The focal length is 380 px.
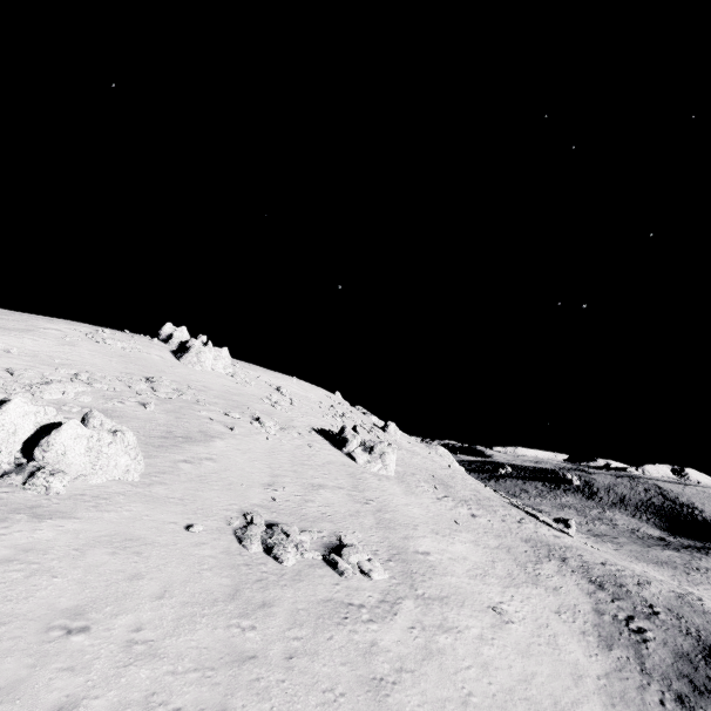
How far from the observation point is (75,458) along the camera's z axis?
15.3m

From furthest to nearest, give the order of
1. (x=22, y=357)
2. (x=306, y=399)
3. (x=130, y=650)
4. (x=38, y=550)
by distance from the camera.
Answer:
(x=306, y=399), (x=22, y=357), (x=38, y=550), (x=130, y=650)

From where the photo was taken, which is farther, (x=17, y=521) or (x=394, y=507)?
(x=394, y=507)

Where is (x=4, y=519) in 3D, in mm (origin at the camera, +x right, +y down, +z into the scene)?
(-11223, 5278, 11958)

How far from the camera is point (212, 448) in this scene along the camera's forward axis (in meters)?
24.0

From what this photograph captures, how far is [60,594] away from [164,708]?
4414 mm

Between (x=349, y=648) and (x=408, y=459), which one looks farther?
(x=408, y=459)

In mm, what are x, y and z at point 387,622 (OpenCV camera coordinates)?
(1203, 9994, 13839)

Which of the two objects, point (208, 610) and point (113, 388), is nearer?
point (208, 610)

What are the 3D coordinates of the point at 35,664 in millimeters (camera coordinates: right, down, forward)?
(-6938, 6743, 8080)

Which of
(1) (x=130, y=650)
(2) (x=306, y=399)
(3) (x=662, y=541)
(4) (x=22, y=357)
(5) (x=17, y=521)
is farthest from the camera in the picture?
(3) (x=662, y=541)

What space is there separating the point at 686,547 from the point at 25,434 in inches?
3770

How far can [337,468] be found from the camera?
3007 cm

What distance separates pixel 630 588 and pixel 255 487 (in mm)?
25054

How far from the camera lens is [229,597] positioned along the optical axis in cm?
1215

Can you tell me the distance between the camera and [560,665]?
49.3ft

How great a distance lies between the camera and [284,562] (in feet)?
49.1

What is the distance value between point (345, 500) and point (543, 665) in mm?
12986

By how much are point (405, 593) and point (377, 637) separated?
3.92 metres

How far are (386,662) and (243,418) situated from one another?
23675mm

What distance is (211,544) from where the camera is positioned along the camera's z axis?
1464 cm

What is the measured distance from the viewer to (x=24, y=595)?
959 cm

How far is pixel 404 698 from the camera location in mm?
10621
